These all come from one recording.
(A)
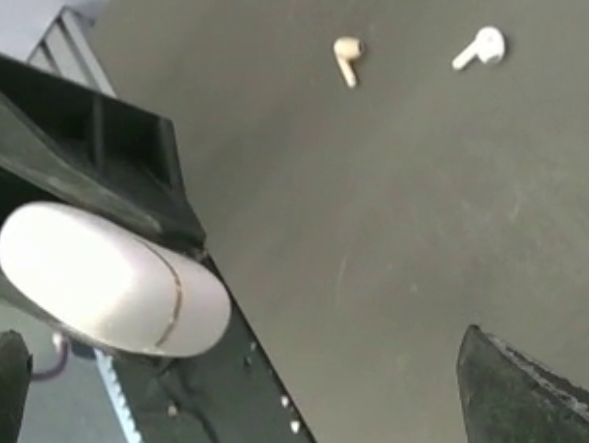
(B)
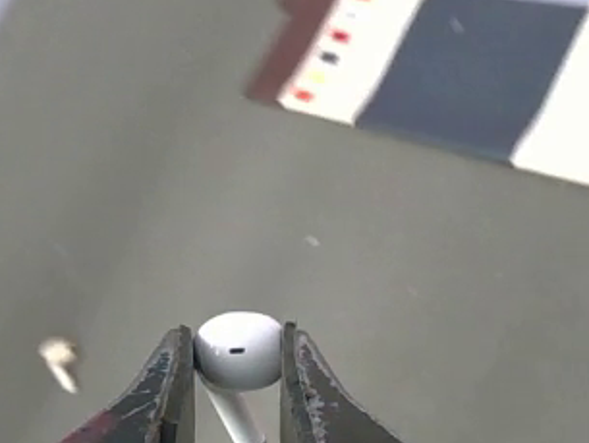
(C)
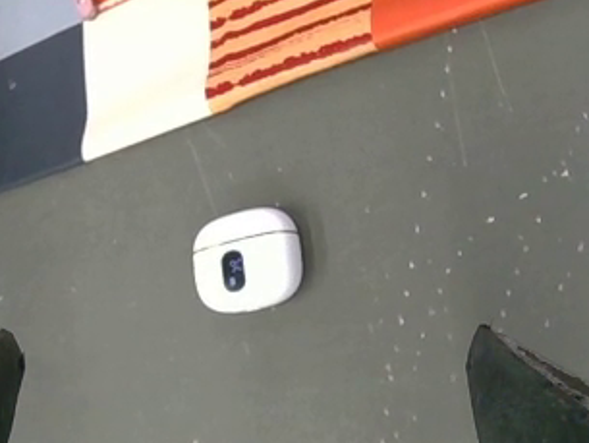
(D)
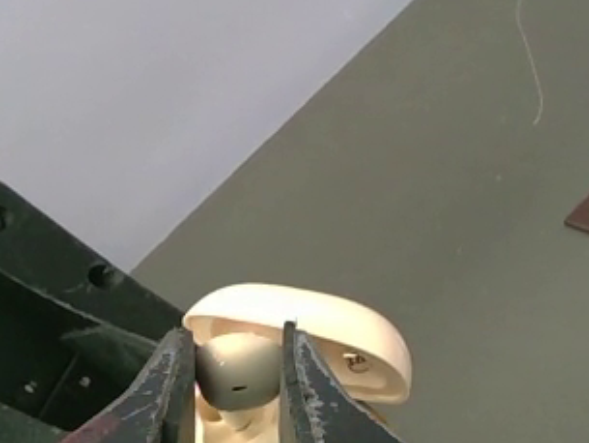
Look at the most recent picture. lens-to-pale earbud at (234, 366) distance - 140 millimeters
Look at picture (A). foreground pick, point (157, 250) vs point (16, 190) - Point (157, 250)
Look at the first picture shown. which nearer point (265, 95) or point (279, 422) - Point (279, 422)
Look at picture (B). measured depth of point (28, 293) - 482 millimeters
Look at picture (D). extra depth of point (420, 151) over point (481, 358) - 158 millimeters
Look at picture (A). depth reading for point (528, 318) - 376 millimeters
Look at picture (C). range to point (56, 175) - 441 millimeters
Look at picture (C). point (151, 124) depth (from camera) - 404 millimeters
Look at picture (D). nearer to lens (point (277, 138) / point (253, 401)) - Point (253, 401)
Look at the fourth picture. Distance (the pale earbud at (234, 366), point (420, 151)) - 485 millimeters
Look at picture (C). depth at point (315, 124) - 356 millimeters
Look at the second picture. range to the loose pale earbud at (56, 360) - 433 millimeters
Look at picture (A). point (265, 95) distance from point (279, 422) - 225 millimeters
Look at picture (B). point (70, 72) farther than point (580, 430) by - 262 millimeters
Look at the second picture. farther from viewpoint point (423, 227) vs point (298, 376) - Point (423, 227)
